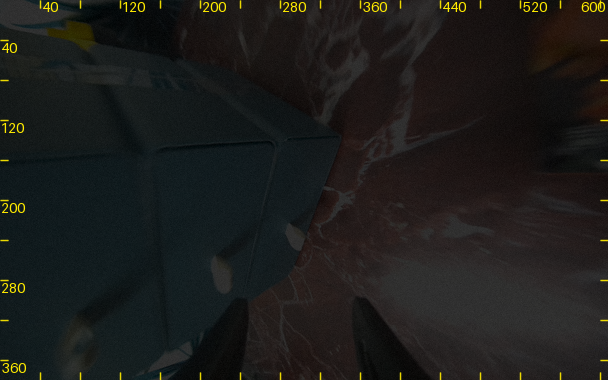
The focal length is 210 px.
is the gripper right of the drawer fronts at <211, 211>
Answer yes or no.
yes

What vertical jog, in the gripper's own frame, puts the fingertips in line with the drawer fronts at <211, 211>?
1.8 centimeters up

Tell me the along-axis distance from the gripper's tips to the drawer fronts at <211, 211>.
4.7 centimeters

